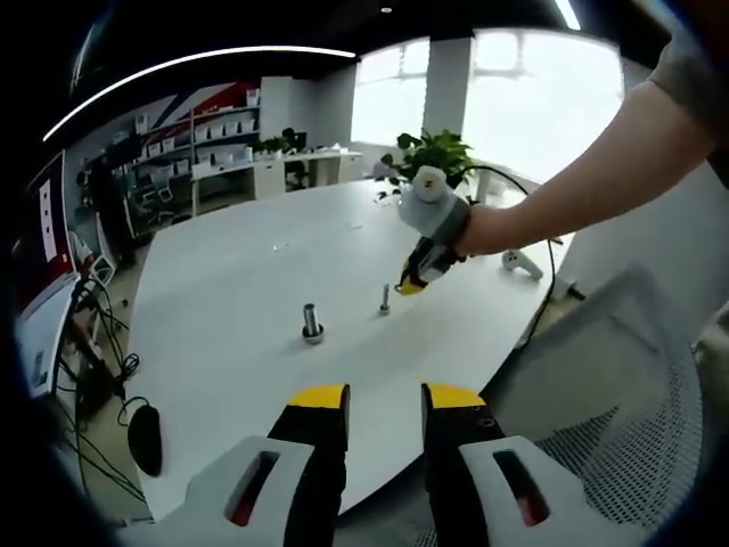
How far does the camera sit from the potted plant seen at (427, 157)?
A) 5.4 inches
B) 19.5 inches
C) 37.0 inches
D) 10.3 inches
C)
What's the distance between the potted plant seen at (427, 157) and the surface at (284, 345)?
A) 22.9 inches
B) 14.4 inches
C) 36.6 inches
C)
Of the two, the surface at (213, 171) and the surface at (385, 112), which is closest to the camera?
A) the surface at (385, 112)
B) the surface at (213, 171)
B)
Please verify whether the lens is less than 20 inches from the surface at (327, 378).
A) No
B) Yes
B)
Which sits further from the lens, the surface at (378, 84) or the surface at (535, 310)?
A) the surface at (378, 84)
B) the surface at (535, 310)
A)
